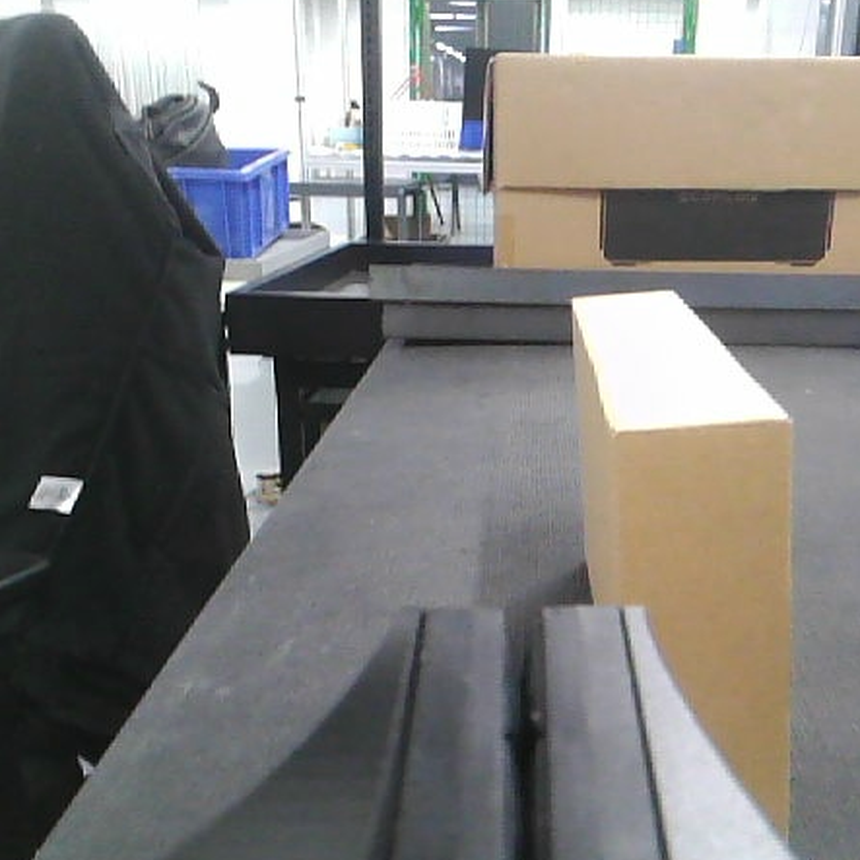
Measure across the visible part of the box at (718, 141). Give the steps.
Physical size ≈ 21.2 cm
Opposite edges: (717, 269), (719, 60)
Size in pixels = √((719 - 717)² + (269 - 60)²) = 209 px
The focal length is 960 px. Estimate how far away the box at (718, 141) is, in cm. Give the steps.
Depth = focal length · physical size / size in pixels = 960 · 21.2 / 209 = 97.4 cm
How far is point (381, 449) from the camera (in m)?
0.725
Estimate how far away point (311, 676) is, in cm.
43.1
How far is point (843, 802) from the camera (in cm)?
34.6
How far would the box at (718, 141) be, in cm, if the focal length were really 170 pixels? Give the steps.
Depth = focal length · physical size / size in pixels = 170 · 21.2 / 209 = 17.2 cm
